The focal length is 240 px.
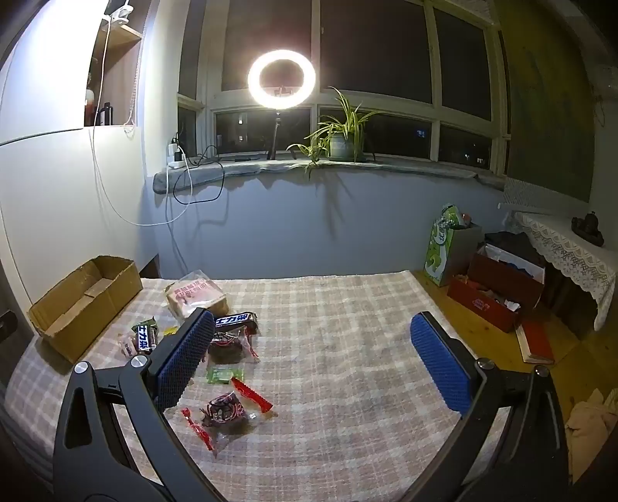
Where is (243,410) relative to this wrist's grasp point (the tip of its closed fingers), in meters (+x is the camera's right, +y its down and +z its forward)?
(-0.070, 0.135, 0.064)

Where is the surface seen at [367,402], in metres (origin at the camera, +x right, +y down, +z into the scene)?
(0.064, 0.179, 0.220)

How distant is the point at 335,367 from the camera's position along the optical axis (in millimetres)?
275

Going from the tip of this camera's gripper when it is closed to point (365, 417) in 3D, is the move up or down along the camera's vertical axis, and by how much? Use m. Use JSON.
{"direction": "down", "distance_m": 0.151}

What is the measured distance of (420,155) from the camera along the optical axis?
1521 millimetres

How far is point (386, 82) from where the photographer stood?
1299mm

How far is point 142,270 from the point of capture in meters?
0.785

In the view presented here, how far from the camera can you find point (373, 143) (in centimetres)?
147.7

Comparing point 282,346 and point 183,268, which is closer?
point 282,346

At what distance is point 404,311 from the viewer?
373 mm

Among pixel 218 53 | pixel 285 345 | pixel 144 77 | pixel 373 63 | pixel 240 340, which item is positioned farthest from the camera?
pixel 373 63

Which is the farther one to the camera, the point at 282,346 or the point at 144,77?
the point at 144,77

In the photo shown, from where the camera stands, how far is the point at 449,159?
1.522 metres

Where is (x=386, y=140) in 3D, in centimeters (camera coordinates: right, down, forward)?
(52.1, -71.0, 147.4)

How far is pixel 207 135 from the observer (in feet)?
4.347

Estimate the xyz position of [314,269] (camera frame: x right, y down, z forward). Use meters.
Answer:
(0.017, 0.099, 0.916)

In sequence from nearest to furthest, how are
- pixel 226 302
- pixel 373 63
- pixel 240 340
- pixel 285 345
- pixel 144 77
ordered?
1. pixel 240 340
2. pixel 285 345
3. pixel 226 302
4. pixel 144 77
5. pixel 373 63

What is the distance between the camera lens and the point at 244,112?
135.1 cm

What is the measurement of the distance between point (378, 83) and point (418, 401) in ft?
5.600

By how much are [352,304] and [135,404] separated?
0.379m

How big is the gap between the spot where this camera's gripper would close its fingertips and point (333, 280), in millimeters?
342

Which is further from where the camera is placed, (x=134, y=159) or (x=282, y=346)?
(x=134, y=159)

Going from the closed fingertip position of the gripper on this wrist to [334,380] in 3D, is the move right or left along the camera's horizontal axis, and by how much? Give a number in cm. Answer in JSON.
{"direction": "right", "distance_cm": 2.8}

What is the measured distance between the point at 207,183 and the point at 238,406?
2.432ft

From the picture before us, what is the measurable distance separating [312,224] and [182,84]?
1113 millimetres

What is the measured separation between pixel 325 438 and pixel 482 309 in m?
0.742

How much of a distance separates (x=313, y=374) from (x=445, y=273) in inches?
29.97
